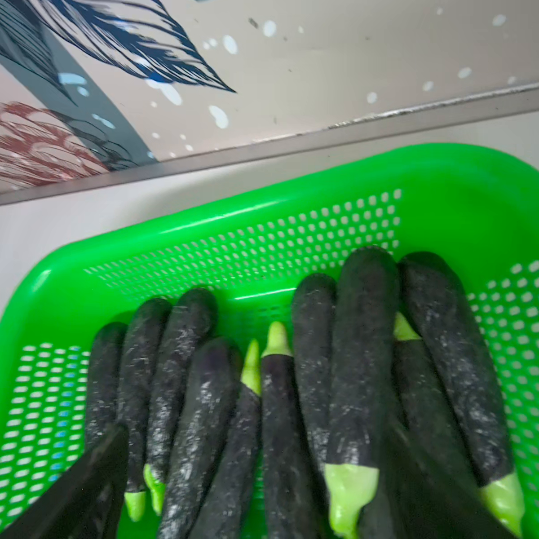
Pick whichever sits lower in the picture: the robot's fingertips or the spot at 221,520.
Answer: the spot at 221,520
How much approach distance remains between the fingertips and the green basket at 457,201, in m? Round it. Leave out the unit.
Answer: 0.11
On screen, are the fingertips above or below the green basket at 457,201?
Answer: below
